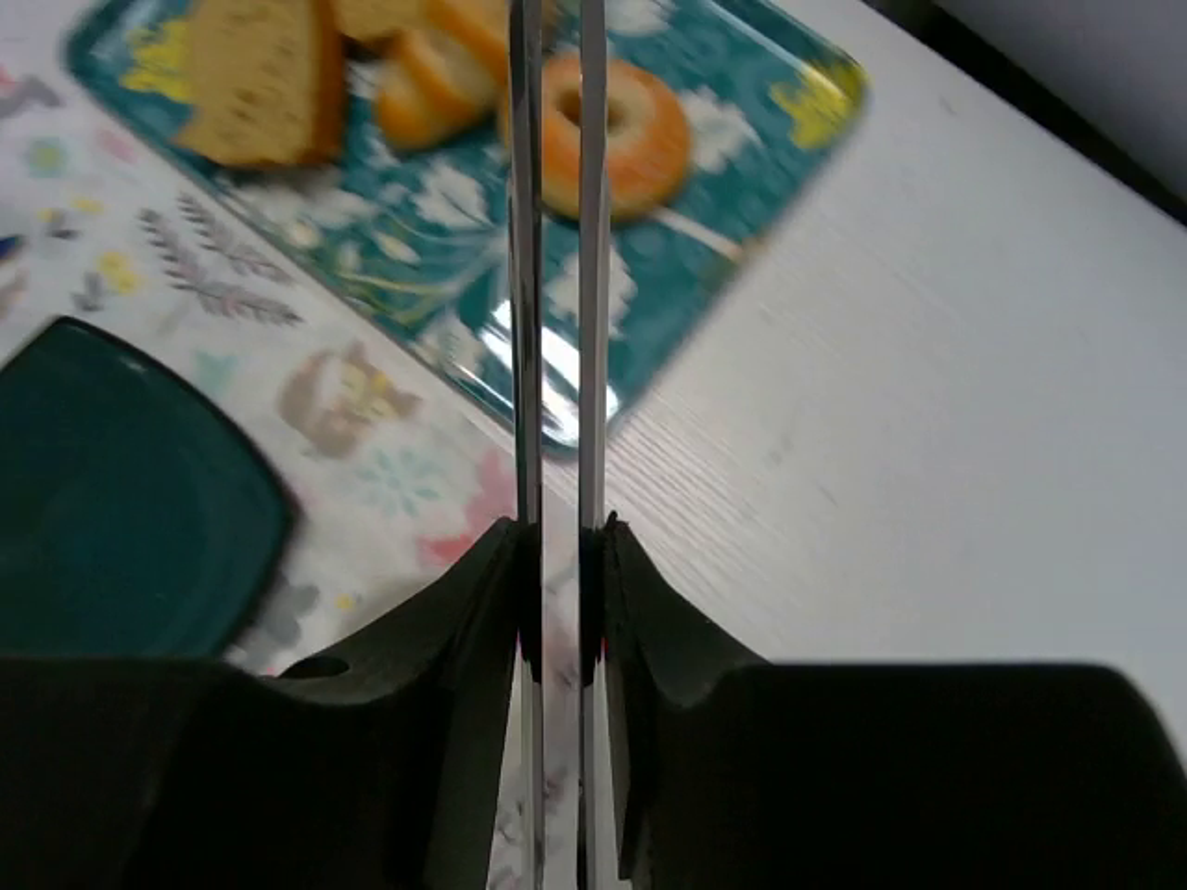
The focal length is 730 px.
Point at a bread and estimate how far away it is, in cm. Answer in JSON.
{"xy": [266, 69], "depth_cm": 36.4}
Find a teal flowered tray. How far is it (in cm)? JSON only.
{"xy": [401, 232], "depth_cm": 38.8}
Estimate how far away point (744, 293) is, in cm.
38.1
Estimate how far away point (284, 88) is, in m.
0.361
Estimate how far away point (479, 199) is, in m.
0.389
